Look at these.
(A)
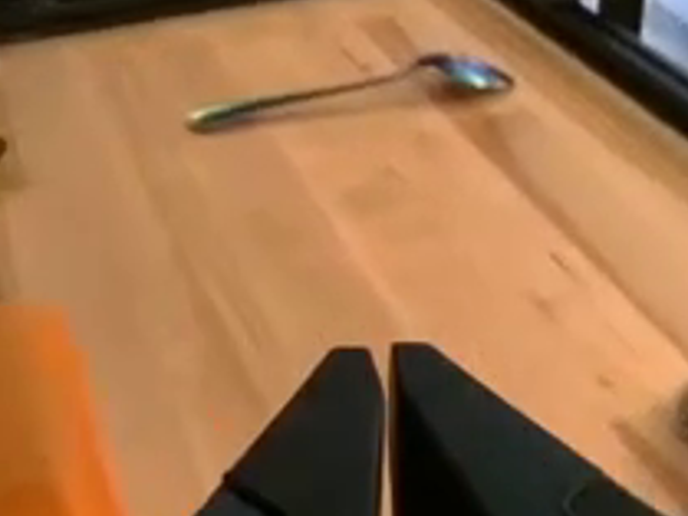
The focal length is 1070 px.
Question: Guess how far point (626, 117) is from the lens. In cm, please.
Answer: 54.2 cm

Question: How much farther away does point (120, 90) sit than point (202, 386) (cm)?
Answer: 19.2 cm

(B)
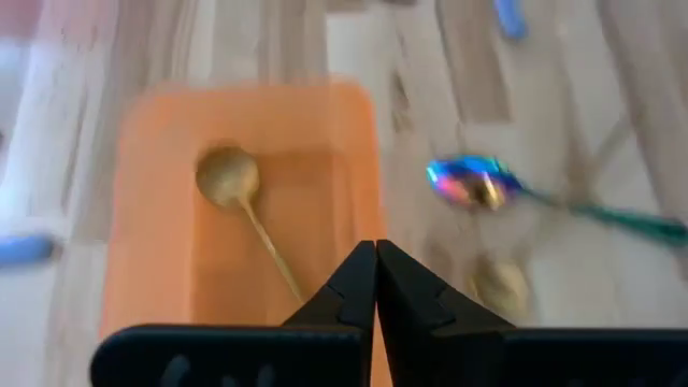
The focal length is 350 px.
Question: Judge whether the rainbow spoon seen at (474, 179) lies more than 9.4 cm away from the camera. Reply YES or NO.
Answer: YES

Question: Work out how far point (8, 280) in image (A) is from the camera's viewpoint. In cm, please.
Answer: 43.5 cm

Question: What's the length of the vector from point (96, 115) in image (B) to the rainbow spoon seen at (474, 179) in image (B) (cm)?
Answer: 26.1 cm

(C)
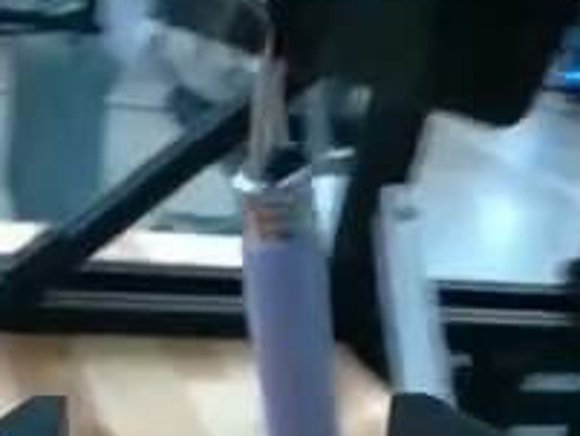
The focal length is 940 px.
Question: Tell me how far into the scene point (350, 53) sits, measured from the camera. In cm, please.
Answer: 12.8 cm

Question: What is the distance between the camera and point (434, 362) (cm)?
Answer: 56.6 cm

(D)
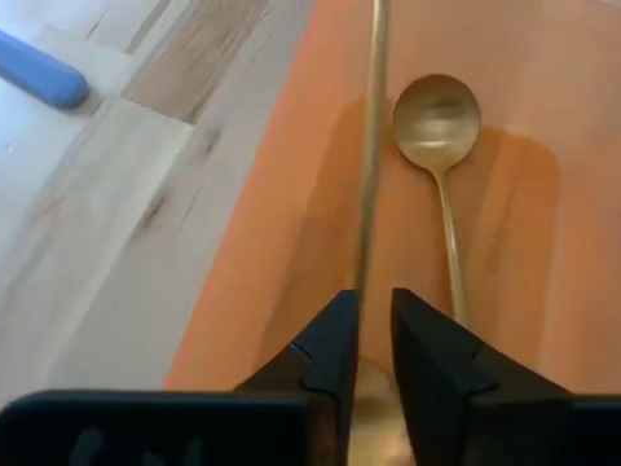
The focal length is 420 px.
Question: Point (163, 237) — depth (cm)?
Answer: 17.3 cm

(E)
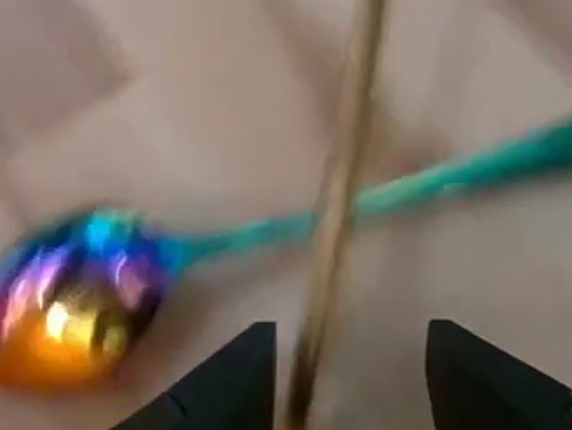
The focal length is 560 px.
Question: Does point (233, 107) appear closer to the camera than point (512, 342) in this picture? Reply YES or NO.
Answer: NO

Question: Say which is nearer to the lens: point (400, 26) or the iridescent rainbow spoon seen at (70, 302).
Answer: the iridescent rainbow spoon seen at (70, 302)

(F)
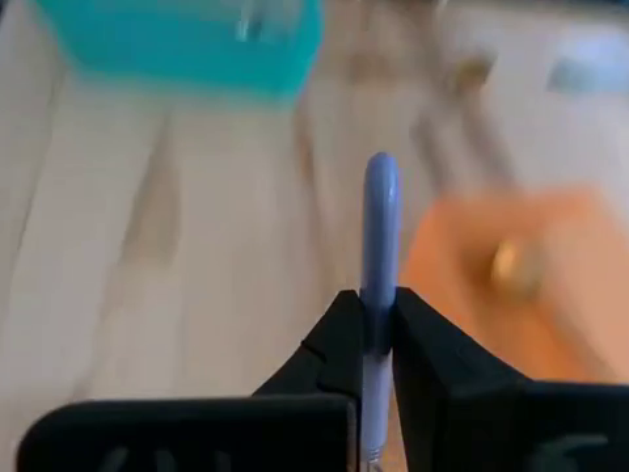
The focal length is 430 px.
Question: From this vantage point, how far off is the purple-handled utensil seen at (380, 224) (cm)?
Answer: 9.2 cm

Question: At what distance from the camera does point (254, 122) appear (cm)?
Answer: 32.8 cm

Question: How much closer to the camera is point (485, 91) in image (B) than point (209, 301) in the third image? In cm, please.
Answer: 34.9 cm

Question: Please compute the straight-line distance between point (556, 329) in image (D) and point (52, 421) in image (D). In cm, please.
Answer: 17.1 cm

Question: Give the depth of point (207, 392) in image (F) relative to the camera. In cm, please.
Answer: 22.1 cm

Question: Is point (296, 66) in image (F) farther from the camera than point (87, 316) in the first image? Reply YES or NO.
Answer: NO

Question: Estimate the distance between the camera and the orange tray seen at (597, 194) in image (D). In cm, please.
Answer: 17.3 cm

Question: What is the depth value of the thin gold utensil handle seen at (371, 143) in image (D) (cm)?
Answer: 18.1 cm

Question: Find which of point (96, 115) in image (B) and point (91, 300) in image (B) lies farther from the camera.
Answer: point (96, 115) in image (B)

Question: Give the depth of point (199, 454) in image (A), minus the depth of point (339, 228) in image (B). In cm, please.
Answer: 13.8 cm

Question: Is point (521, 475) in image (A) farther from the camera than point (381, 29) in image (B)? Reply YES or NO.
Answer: NO

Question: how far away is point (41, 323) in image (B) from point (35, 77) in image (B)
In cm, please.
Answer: 17.3 cm

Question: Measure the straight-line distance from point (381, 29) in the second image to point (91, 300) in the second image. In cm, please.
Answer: 26.6 cm

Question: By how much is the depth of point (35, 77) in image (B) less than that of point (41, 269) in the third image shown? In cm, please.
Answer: 29.0 cm

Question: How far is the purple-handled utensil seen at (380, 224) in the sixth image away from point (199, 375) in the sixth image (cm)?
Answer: 17.0 cm

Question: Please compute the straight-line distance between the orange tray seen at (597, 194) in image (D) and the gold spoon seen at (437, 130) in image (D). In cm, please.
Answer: 7.7 cm

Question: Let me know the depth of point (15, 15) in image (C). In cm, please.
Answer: 169.1 cm

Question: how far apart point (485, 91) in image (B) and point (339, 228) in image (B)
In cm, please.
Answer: 14.3 cm

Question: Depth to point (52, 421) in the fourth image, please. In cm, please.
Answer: 3.5 cm

